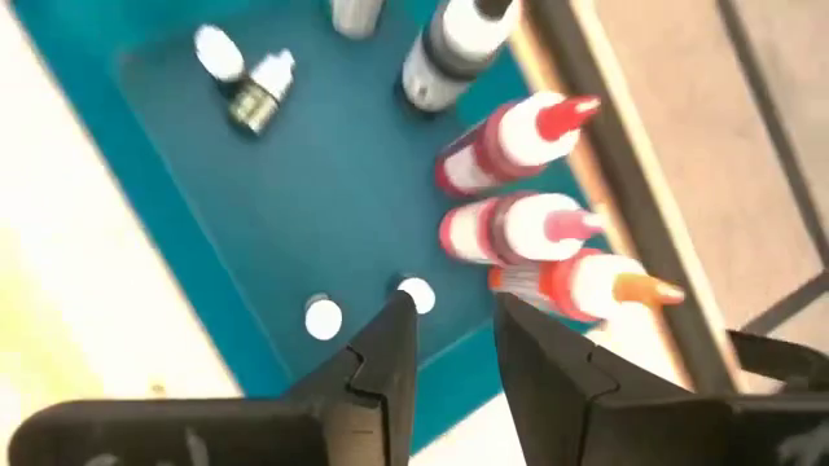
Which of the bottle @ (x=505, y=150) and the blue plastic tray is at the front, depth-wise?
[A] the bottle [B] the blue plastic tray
[A] the bottle
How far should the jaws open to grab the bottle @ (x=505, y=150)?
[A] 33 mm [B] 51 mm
[A] 33 mm
